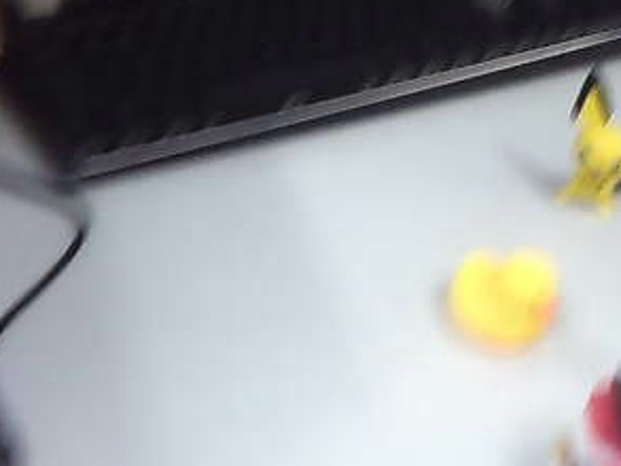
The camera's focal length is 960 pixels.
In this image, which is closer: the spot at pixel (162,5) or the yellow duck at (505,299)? yellow duck at (505,299)
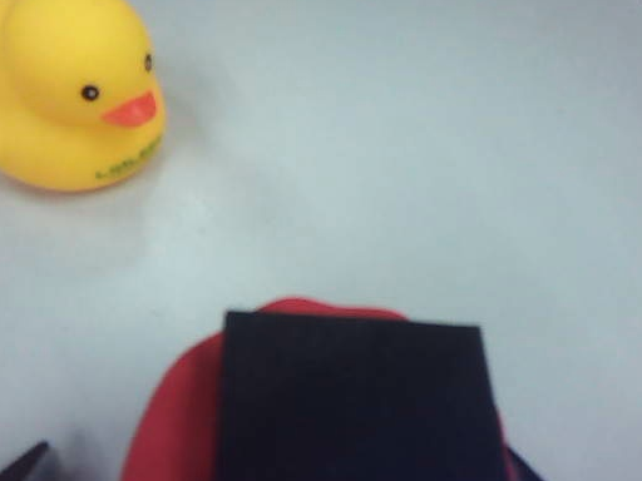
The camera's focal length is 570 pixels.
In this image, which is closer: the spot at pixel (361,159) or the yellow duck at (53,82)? yellow duck at (53,82)
